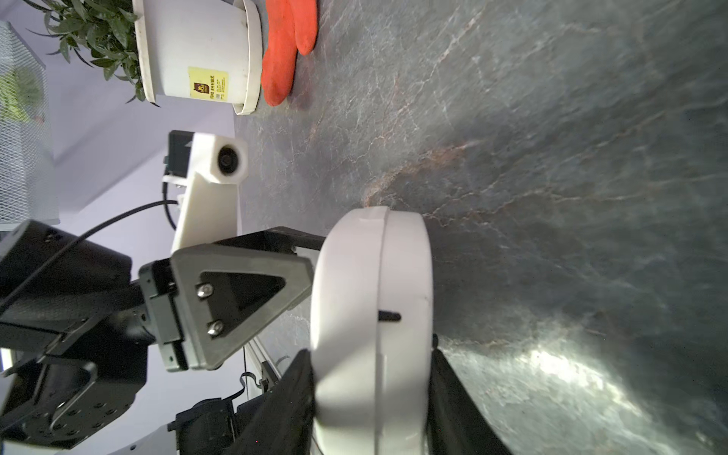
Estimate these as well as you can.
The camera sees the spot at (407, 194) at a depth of 16.5 cm.
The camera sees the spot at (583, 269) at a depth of 9.6 cm.
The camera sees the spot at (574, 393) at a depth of 10.1 cm.
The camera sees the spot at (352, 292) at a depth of 7.7 cm.
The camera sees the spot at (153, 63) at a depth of 32.8 cm.
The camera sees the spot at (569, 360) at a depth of 10.2 cm.
